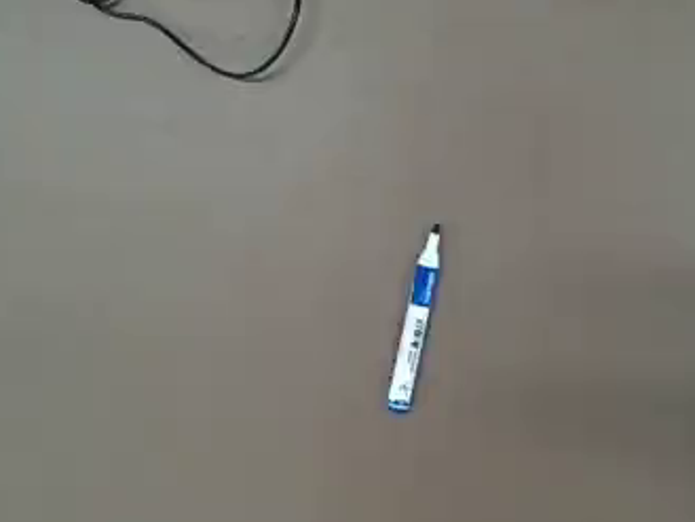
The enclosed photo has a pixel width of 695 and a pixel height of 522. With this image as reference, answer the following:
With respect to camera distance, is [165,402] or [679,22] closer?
[679,22]

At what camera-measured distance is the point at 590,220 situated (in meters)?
0.564

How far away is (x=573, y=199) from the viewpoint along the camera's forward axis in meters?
0.564

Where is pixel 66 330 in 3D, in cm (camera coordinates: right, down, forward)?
(-20.4, 5.2, 61.6)

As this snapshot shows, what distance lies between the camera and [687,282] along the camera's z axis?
1.833 ft

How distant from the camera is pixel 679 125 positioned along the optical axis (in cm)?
55.1

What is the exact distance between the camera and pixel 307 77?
58.0 cm

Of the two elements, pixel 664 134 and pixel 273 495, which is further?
pixel 273 495

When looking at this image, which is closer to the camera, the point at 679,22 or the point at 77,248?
the point at 679,22

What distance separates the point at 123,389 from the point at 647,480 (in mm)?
389

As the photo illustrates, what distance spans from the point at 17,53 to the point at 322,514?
1.298 ft

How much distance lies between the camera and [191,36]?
588 mm

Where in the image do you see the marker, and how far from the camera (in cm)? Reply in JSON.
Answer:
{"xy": [415, 324], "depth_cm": 57.4}

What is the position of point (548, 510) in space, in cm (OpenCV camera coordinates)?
(14.7, 18.3, 58.3)

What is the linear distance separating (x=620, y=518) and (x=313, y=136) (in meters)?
0.354

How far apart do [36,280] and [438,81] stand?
32.3 centimetres

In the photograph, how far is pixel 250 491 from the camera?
60.9 cm

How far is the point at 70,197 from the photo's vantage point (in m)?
0.608
